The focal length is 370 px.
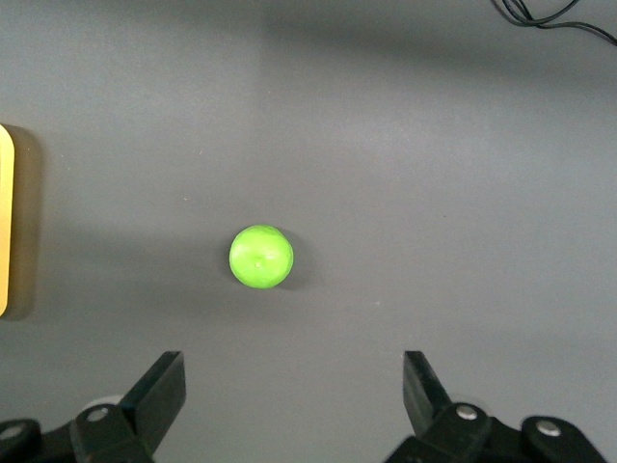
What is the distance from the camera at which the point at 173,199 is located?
0.481 metres

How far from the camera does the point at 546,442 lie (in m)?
0.090

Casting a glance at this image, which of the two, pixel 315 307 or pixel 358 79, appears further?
pixel 315 307

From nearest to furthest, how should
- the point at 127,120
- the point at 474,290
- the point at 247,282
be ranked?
1. the point at 247,282
2. the point at 127,120
3. the point at 474,290

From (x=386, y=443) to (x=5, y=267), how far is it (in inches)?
22.73

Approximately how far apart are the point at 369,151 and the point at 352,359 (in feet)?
0.929

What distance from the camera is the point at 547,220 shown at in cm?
48.5

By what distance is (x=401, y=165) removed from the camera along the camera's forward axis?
47.3cm

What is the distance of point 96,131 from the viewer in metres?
0.466

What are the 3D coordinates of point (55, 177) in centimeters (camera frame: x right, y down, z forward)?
(-32.9, -7.2, 47.6)

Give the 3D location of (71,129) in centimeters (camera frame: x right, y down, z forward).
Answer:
(-30.1, -13.0, 46.6)

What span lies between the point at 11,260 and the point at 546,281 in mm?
720

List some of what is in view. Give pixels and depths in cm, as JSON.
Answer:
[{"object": "apple", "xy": [261, 257], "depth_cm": 42.3}]

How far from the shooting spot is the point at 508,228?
0.487 meters

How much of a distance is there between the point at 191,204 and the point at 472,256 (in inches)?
14.80

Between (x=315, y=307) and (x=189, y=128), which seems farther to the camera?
(x=315, y=307)

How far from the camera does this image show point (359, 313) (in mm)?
508

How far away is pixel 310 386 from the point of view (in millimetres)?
527
